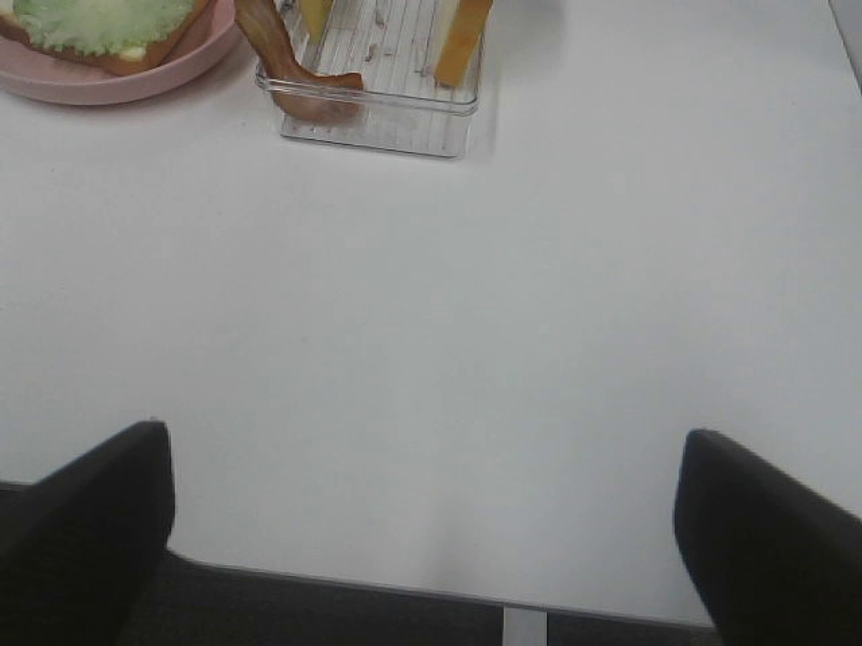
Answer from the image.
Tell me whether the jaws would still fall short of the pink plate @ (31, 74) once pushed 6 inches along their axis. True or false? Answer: true
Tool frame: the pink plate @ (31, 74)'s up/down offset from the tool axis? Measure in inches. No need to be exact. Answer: up 2 inches
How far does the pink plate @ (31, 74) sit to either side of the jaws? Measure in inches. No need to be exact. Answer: left 10 inches
